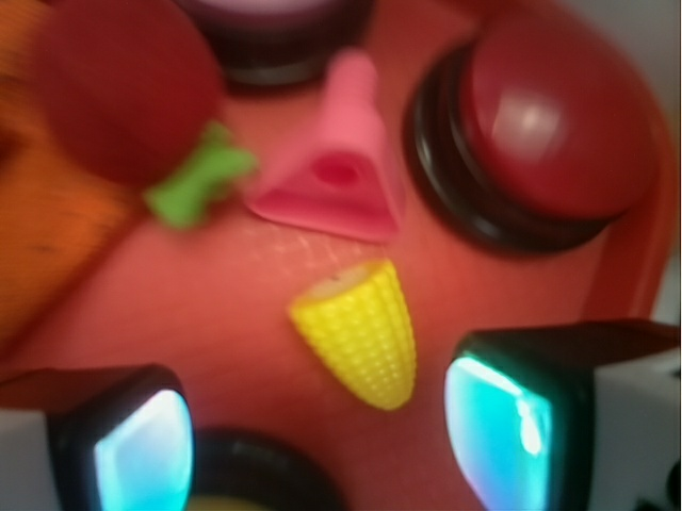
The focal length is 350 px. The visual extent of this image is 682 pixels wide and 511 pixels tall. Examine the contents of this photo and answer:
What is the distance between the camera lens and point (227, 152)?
0.092m

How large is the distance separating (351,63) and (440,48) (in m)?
0.047

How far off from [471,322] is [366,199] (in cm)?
5.9

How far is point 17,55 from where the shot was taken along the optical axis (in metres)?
0.092

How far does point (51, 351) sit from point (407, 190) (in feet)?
0.428

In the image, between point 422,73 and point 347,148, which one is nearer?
point 347,148

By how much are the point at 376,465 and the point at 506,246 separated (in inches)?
3.37

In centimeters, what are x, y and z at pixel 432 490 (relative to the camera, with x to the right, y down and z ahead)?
(3.7, 7.8, 11.5)

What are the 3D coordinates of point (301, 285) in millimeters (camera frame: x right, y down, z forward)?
(-8, 8, 118)

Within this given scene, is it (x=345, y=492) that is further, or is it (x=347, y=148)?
(x=345, y=492)

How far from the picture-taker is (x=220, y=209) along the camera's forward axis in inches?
4.63

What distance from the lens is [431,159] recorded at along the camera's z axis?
4.56 inches

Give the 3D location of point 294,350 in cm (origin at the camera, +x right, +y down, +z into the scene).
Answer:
(-1.0, 3.0, 11.5)

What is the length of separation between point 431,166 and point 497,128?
0.93 inches

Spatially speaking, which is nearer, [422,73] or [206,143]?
[206,143]

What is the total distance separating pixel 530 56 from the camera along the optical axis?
10.2cm

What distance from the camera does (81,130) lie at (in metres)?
0.075

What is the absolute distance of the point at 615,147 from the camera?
0.102 metres

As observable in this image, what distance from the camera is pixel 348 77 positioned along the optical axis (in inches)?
4.22

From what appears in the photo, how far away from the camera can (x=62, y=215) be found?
0.099m

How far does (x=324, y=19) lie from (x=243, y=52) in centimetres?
2.7
